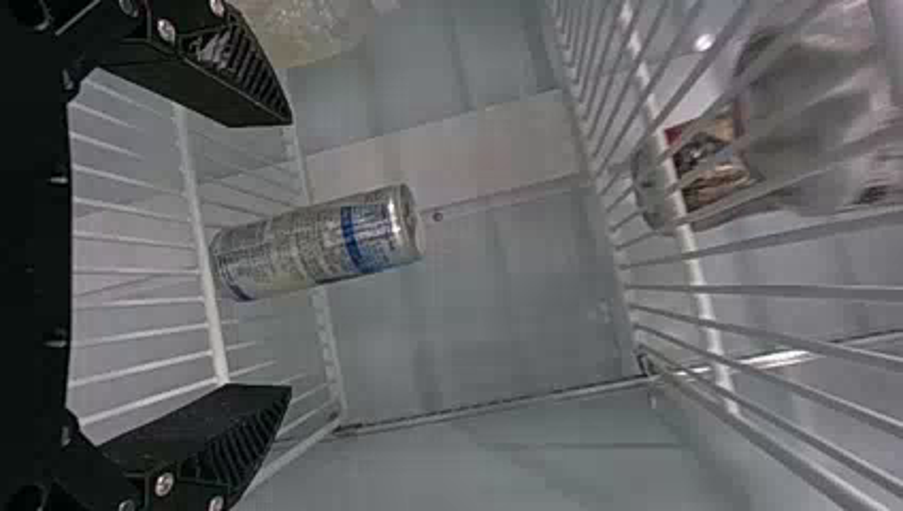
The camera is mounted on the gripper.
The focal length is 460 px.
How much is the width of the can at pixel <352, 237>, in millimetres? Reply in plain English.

To fit around the can at pixel <352, 237>, the fingers should spread 49 millimetres.

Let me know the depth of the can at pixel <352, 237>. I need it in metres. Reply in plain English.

From the viewpoint of this photo, the can at pixel <352, 237> is 0.281 metres away.

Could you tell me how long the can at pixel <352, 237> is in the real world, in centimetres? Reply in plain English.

The object referred to as the can at pixel <352, 237> is roughly 13.5 centimetres long.

